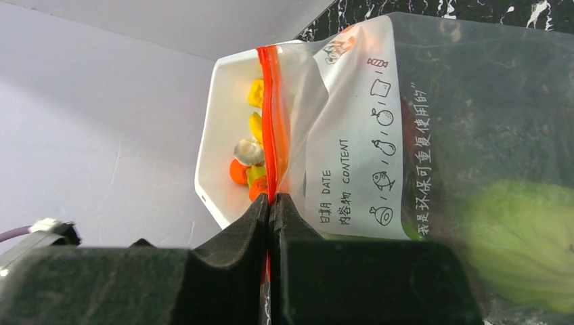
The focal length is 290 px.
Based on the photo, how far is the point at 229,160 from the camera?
0.75 meters

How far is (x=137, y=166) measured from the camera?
2.261 ft

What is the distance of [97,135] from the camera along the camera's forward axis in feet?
2.15

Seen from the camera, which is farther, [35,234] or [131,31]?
[131,31]

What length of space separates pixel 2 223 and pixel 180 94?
1.473ft

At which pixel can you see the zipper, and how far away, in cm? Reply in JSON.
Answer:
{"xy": [274, 122], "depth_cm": 15.2}

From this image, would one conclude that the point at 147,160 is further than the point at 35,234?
Yes

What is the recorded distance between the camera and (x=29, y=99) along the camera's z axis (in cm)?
59.9

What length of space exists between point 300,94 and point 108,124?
0.66m

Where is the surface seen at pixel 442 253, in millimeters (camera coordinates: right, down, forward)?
(18, 10, 34)

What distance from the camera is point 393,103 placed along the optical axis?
0.17 meters

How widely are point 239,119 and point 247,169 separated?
132mm

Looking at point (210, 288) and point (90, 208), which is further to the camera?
point (90, 208)

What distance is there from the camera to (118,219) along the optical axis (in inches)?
25.86

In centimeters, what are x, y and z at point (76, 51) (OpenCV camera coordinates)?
(-47.3, -25.7, 65.2)

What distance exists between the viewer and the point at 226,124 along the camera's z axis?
2.378 ft

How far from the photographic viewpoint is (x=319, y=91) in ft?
0.53

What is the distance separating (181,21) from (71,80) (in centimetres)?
27.4
